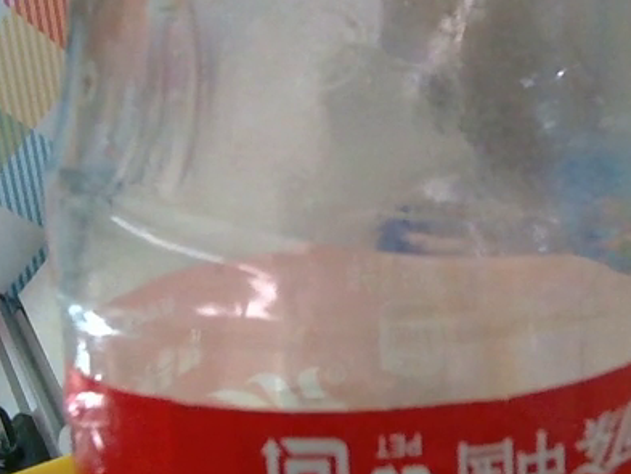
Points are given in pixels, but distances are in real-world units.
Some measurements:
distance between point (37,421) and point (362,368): 0.590 m
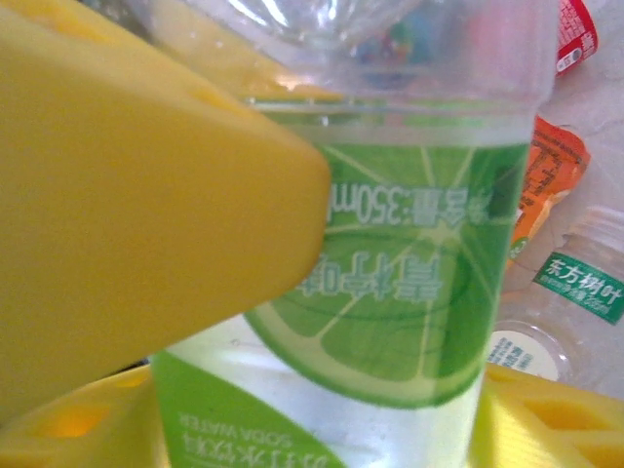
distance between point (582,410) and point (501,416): 0.015 m
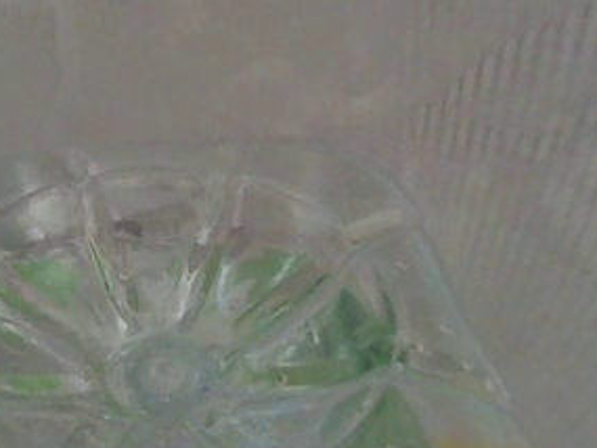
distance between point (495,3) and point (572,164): 0.033 m
